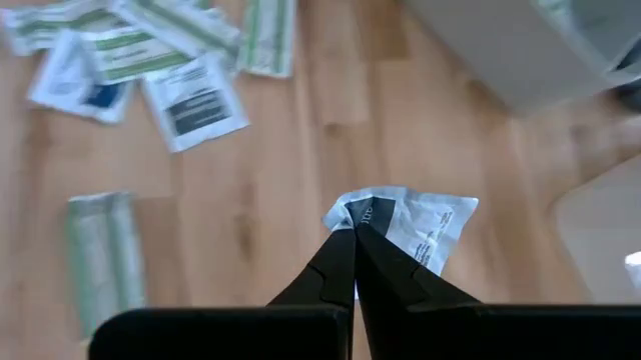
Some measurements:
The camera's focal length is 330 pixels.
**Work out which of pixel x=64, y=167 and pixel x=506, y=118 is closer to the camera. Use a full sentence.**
Between pixel x=64, y=167 and pixel x=506, y=118, the one that comes first in depth is pixel x=64, y=167.

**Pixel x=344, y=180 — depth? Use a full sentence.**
The distance from the camera to pixel x=344, y=180 is 0.231m.

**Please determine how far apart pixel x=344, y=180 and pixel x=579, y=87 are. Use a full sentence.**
The vector from pixel x=344, y=180 to pixel x=579, y=87 has a length of 0.165m.

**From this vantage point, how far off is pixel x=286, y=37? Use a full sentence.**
From the lens, pixel x=286, y=37 is about 0.239m away.

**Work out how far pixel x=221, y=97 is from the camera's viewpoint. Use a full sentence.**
The picture puts pixel x=221, y=97 at a depth of 0.222m.

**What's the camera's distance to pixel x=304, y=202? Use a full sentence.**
Relative to the camera, pixel x=304, y=202 sits at a depth of 0.223m.

